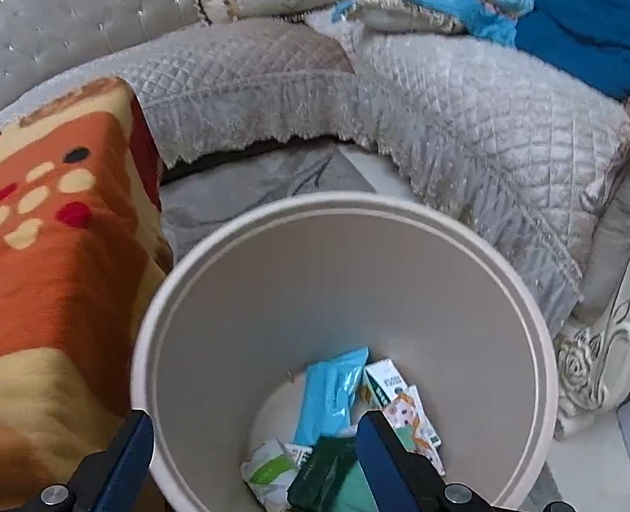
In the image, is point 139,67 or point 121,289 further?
point 139,67

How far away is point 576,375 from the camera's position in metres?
0.455

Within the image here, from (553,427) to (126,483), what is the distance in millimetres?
212

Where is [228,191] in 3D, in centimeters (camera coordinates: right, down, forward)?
(-23.6, -18.5, 104.6)

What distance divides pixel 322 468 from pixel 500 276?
21.1 cm

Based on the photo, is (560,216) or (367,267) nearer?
(367,267)

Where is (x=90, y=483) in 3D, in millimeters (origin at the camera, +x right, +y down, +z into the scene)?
(-49, 50, 63)

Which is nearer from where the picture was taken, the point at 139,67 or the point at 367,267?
the point at 367,267

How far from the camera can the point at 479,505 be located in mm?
65

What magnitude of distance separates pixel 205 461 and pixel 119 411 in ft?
0.254

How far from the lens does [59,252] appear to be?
0.626 feet

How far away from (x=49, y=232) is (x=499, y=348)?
31.9cm

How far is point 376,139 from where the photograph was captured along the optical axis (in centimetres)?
103.9

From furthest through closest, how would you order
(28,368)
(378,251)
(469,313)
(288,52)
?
1. (288,52)
2. (378,251)
3. (469,313)
4. (28,368)

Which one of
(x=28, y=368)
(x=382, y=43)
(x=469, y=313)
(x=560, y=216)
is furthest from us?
(x=382, y=43)

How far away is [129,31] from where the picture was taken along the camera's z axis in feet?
3.883

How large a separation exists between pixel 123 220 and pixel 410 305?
0.254 meters

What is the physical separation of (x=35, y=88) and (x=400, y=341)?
1565 mm

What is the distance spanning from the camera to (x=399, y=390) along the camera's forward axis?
382 millimetres

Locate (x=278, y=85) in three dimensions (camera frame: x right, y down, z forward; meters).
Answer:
(-0.083, -0.479, 0.996)

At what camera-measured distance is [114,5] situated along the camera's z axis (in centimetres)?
110.0

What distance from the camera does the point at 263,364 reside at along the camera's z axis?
1.271ft

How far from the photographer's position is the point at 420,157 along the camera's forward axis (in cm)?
80.1
